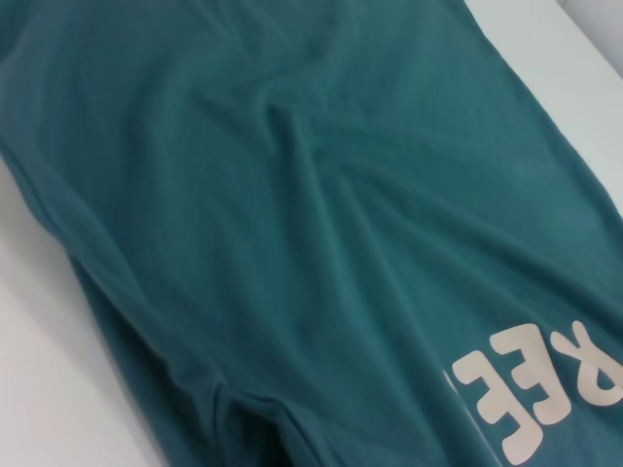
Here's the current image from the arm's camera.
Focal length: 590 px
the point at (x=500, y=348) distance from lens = 325 millimeters
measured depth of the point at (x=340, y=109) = 384 millimeters
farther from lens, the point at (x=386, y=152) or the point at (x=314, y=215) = the point at (x=386, y=152)
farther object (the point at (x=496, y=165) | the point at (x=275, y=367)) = the point at (x=496, y=165)
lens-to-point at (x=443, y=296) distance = 326 millimeters
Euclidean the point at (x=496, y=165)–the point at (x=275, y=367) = 290 millimeters
